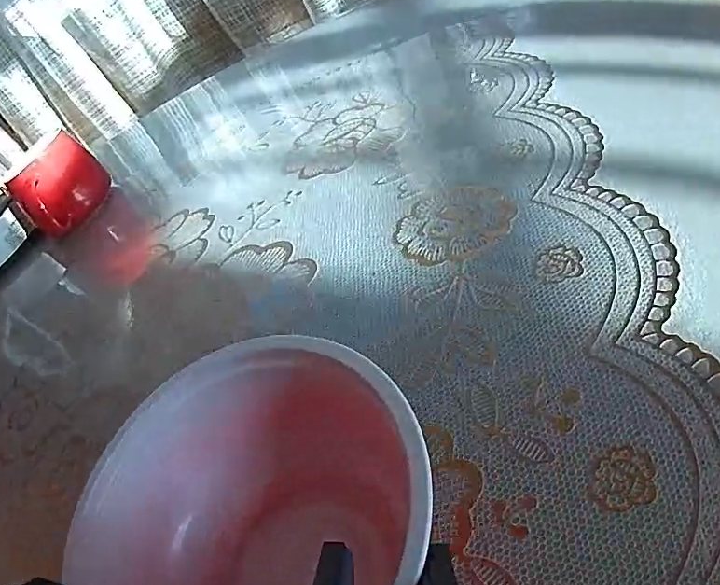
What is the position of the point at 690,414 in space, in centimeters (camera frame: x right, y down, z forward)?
(9.9, 3.3, 14.9)

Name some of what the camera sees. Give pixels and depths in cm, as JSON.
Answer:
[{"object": "red plastic bowl", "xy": [256, 502], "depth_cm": 17.8}]

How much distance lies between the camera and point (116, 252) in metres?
0.421

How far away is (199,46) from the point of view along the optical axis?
932 millimetres

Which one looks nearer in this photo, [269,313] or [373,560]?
[373,560]

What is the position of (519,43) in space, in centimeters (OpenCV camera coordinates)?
(11.0, -18.4, 37.6)

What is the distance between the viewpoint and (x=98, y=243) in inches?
17.92

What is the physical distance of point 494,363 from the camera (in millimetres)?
194

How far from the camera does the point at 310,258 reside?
0.944 ft

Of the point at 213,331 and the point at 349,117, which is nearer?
the point at 213,331

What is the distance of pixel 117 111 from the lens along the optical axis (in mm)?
950

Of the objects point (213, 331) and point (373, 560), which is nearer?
point (373, 560)

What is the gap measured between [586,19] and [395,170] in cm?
21.1

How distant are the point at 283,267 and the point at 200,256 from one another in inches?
3.17

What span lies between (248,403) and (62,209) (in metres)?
0.419

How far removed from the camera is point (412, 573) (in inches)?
3.97

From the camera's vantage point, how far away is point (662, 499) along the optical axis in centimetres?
13.5

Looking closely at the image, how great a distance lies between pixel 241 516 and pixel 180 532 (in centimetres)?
2.1
